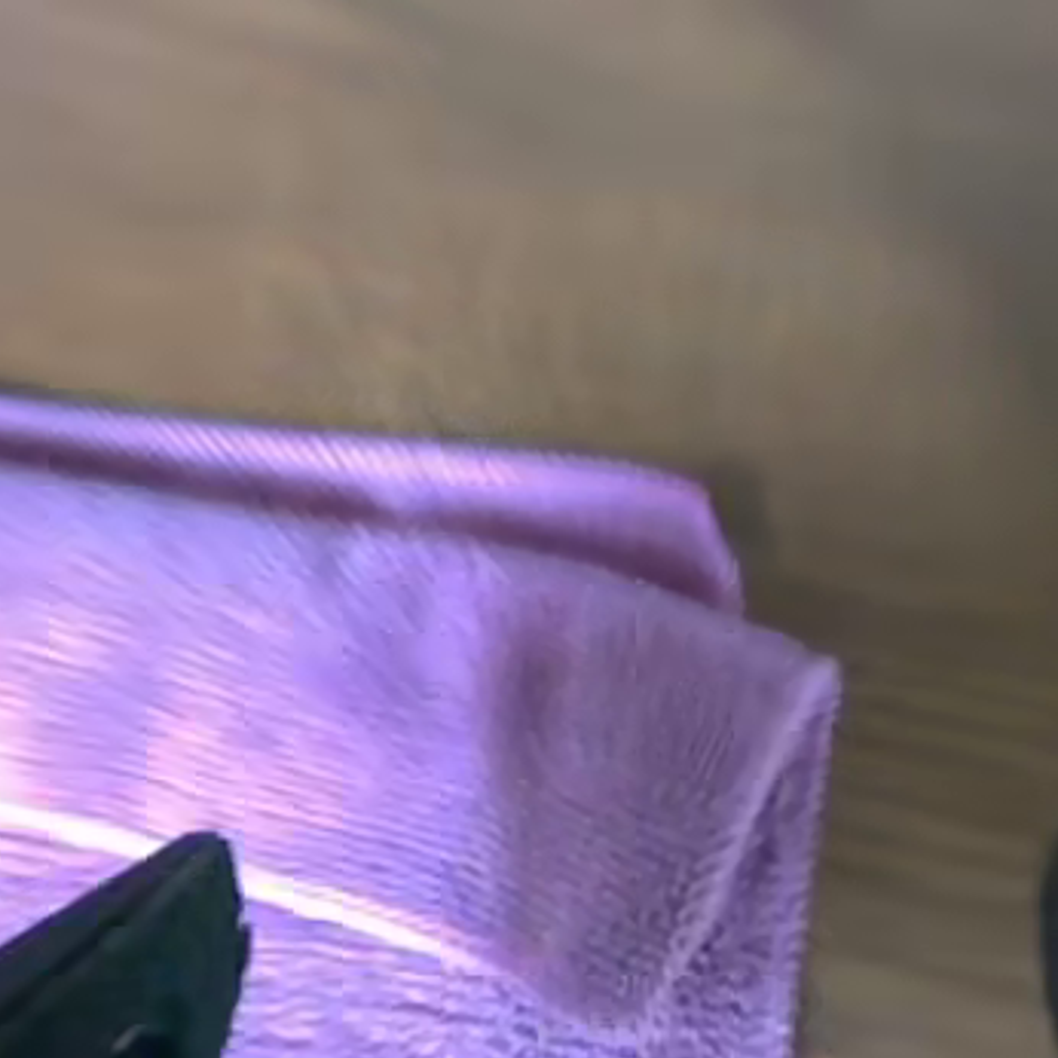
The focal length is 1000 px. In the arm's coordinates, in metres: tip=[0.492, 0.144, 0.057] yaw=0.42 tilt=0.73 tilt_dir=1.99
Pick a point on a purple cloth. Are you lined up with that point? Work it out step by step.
Purple cloth: at (62, 634)
Going straight down, the gripper lands at: (623, 886)
Offset right in the image ≈ -0.091 m
Offset up in the image ≈ 0.037 m
Image right, in the arm's axes = (cos(yaw), sin(yaw)) = (cos(0.42), sin(0.42)) = (0.913, 0.408)
Image up, in the arm's axes = (-sin(yaw), cos(yaw)) = (-0.408, 0.913)
Move = offset right · image right + offset up · image up = -0.091 · (0.913, 0.408) + 0.037 · (-0.408, 0.913) = (-0.098, -0.003) m
New position = tip + move = (0.492, 0.144) + (-0.098, -0.003) = (0.394, 0.141) m
Distance to move = √((-0.098)² + (-0.003)²) = 0.098 m
Lined up (within 0.02 m)? 0.098 ≥ 0.02, so no
